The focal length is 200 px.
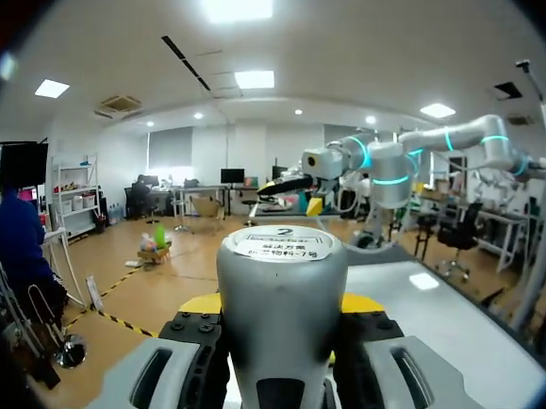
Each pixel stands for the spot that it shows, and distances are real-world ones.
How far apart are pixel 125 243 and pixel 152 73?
2745 mm

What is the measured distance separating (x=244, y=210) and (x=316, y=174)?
4.547 metres

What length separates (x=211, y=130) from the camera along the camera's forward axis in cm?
476.4

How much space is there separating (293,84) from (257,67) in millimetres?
835

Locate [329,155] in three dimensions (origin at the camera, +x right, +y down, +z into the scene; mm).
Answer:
(127, -110, 430)

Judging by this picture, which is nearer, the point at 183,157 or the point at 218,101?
the point at 218,101

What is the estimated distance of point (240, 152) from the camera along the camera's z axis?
4.874 meters

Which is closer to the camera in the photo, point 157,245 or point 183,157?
point 157,245

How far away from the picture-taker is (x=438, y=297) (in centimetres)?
33.7

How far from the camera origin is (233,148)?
4850 millimetres

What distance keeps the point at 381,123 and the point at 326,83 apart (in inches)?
92.27

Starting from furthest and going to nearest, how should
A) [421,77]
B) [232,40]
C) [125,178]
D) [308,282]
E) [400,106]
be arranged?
[125,178]
[400,106]
[421,77]
[232,40]
[308,282]

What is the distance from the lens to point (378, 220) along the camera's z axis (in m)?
2.091

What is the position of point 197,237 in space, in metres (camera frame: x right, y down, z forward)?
(-1.343, 0.569, 3.340)

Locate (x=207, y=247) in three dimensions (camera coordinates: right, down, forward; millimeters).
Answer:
(-989, 643, 2866)

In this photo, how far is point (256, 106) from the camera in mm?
3871

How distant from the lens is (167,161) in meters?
4.760

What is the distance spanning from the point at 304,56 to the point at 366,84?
129.4 cm

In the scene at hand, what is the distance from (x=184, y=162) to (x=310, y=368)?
5422mm

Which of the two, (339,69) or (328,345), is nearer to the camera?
(328,345)

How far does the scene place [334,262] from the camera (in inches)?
2.71

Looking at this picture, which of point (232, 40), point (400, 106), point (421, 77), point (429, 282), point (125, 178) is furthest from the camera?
point (125, 178)

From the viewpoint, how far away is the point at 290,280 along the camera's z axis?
0.204 ft
